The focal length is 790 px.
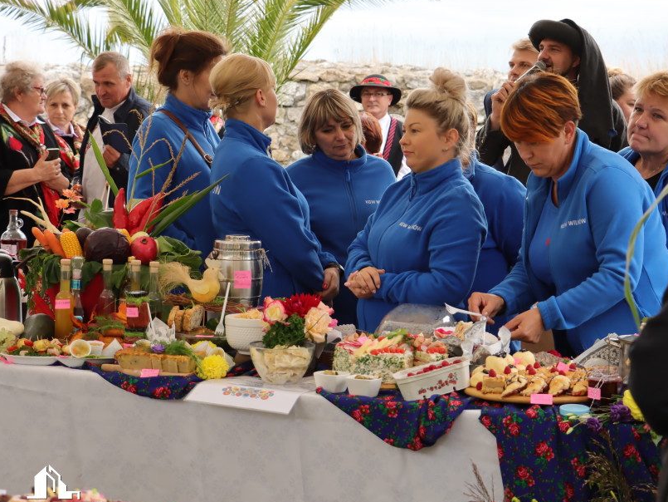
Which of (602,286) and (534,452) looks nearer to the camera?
(534,452)

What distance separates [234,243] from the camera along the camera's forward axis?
2.91m

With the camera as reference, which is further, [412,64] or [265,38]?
[412,64]

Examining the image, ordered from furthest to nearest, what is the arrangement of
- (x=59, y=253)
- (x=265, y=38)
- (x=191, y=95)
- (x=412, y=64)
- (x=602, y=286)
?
1. (x=412, y=64)
2. (x=265, y=38)
3. (x=191, y=95)
4. (x=59, y=253)
5. (x=602, y=286)

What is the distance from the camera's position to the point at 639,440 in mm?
2020

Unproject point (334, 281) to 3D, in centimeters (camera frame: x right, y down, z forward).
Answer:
(0, 13, 339)

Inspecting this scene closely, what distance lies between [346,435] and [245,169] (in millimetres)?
1271

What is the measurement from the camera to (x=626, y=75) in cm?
535

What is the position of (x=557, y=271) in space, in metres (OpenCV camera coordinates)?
(0.78, 0.07, 2.77)

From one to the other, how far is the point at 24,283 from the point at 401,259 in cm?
155

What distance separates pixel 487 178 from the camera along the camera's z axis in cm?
346

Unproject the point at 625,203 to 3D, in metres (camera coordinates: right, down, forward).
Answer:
(0.95, -0.16, 2.57)

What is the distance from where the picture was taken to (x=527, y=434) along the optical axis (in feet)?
6.89

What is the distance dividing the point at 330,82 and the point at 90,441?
31.1 ft

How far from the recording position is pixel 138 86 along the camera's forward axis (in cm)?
899

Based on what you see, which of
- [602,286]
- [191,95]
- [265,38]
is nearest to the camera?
[602,286]

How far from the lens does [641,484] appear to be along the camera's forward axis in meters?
1.99

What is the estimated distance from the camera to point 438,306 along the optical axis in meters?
2.78

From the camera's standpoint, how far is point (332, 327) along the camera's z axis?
8.58 feet

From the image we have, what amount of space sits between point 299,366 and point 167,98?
176 centimetres

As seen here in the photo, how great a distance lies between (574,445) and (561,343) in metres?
0.88

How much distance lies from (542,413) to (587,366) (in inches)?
14.4
